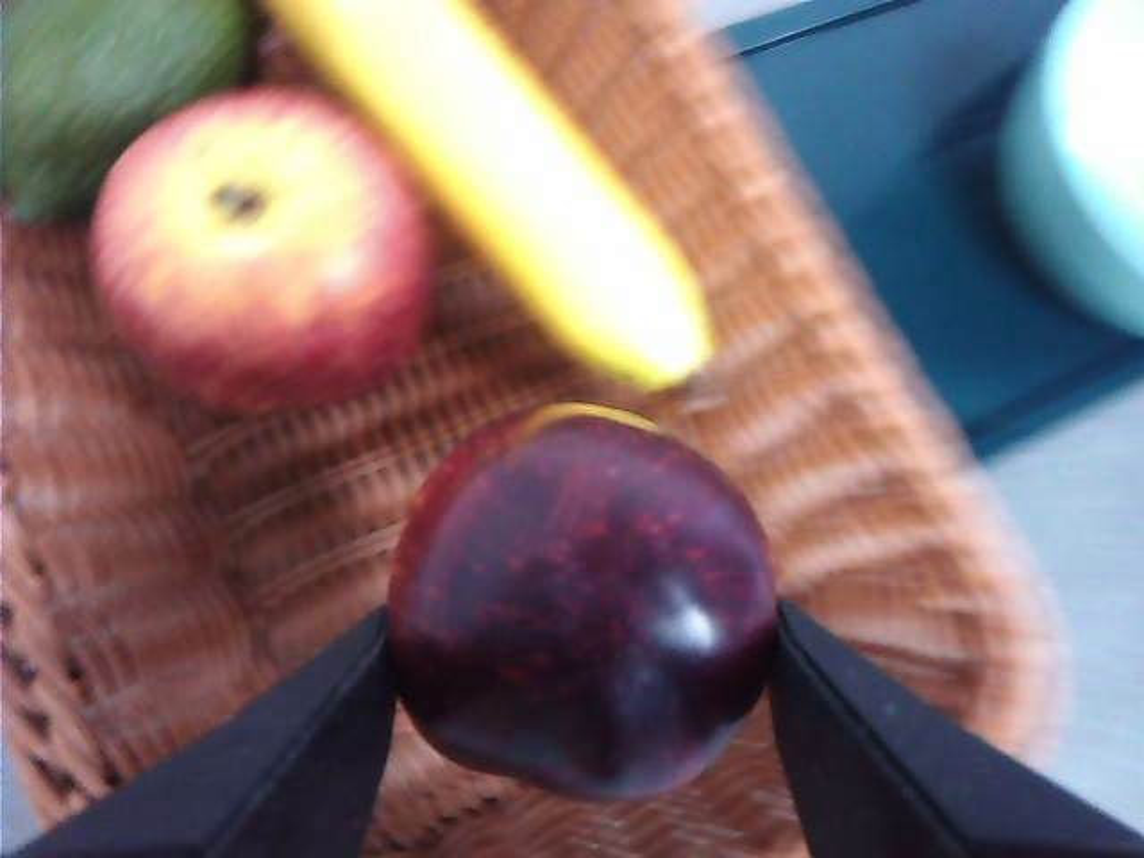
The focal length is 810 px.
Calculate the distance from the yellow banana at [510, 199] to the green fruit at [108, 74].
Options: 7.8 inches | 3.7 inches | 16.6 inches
3.7 inches

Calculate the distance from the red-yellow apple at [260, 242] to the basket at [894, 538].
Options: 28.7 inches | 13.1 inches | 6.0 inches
6.0 inches

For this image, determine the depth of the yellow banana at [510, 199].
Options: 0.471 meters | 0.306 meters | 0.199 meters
0.199 meters

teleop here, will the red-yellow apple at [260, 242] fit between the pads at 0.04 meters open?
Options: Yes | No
No

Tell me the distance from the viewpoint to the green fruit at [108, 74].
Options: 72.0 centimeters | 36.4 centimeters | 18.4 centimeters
18.4 centimeters

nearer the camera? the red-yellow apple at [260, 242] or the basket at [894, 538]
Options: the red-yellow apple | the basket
the red-yellow apple

